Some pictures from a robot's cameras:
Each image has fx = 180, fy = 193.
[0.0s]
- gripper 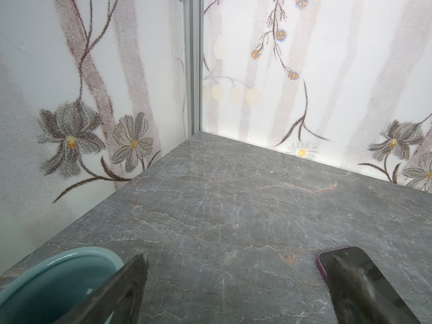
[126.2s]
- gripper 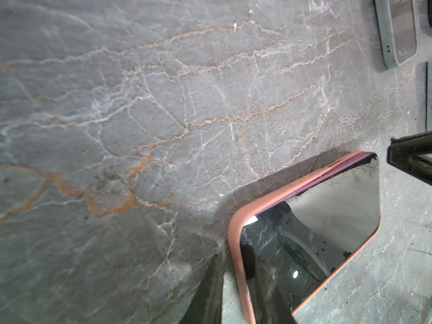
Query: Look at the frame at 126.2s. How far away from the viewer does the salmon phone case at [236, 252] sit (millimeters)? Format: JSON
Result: {"result_mm": 93}
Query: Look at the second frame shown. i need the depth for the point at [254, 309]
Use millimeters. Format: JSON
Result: {"result_mm": 60}
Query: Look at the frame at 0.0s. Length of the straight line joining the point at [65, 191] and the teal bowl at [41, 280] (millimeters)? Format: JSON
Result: {"result_mm": 184}
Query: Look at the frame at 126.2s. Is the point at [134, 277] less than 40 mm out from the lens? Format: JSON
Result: {"result": false}
